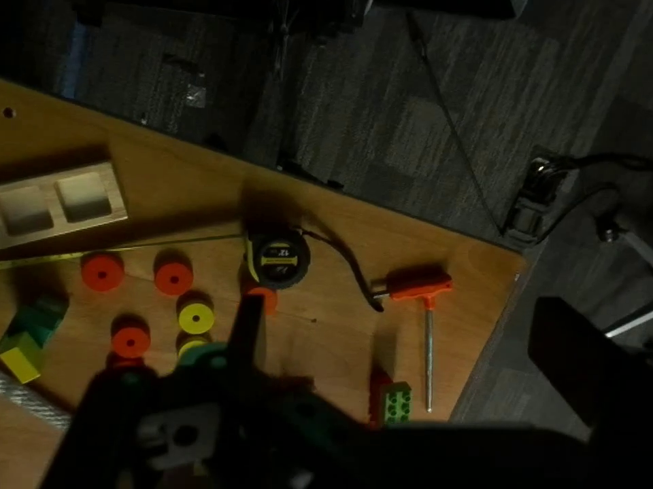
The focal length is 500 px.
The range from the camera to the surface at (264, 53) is 129.0 centimetres.
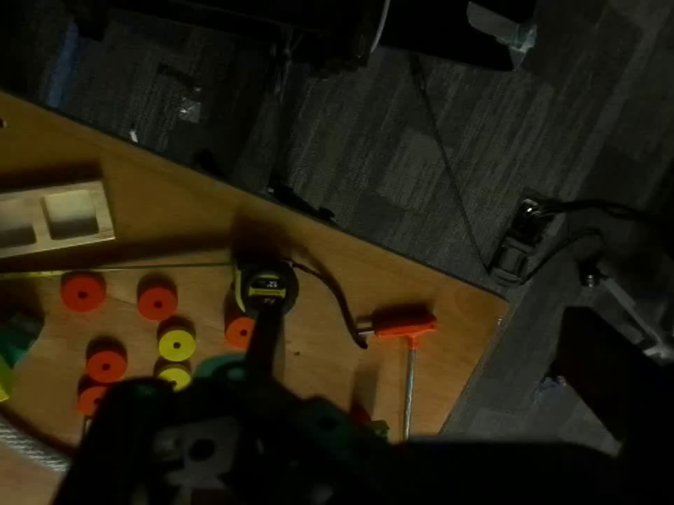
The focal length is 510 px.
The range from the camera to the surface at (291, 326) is 54.6 centimetres.
